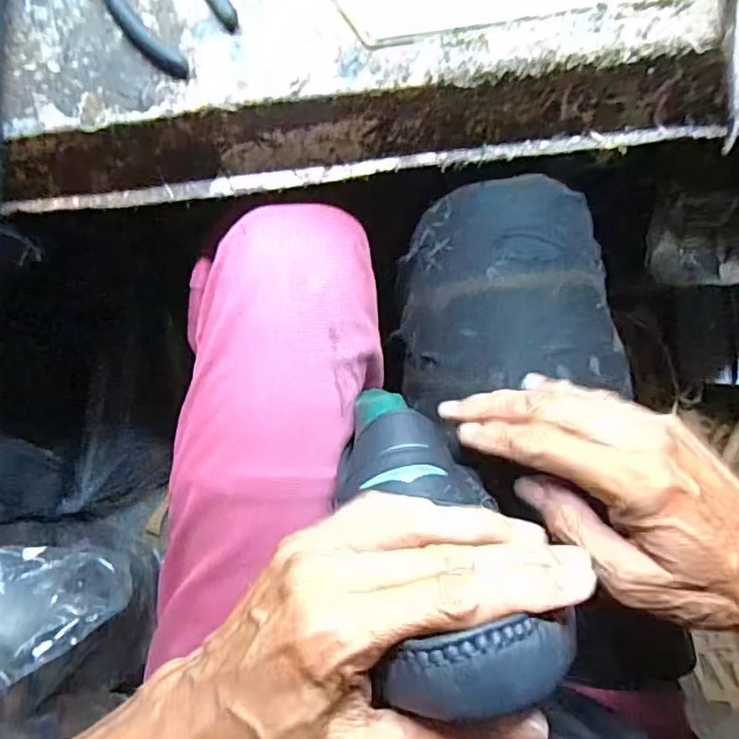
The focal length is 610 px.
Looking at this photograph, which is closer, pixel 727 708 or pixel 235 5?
pixel 235 5

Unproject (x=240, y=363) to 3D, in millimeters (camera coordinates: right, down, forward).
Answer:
(-85, -4, 388)

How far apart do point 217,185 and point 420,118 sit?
13.8 centimetres

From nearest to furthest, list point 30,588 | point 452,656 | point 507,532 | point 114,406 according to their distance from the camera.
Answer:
1. point 452,656
2. point 507,532
3. point 30,588
4. point 114,406

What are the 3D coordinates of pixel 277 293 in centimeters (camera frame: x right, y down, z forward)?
(-6.2, -5.0, 39.5)

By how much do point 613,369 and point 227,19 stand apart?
31.5 cm

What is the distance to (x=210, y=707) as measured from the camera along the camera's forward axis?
240mm

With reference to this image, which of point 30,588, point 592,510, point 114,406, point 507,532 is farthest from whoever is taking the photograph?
point 114,406

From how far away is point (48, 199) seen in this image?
1.300 ft

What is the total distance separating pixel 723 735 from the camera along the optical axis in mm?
917

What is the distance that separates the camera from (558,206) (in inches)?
15.89

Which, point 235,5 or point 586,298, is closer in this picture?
point 235,5

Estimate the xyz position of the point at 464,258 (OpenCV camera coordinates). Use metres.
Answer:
(0.060, -0.072, 0.399)

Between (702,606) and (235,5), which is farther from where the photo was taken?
(235,5)

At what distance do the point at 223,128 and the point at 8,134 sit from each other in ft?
0.42

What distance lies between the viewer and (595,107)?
0.39m

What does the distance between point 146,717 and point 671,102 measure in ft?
1.45

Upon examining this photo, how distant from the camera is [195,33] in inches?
13.58

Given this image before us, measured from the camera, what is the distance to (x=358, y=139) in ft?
1.29

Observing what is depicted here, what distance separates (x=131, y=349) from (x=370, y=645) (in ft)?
2.11

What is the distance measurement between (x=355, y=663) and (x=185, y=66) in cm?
31.9

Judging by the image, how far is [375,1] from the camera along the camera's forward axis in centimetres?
34.2

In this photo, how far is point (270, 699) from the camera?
0.22 metres
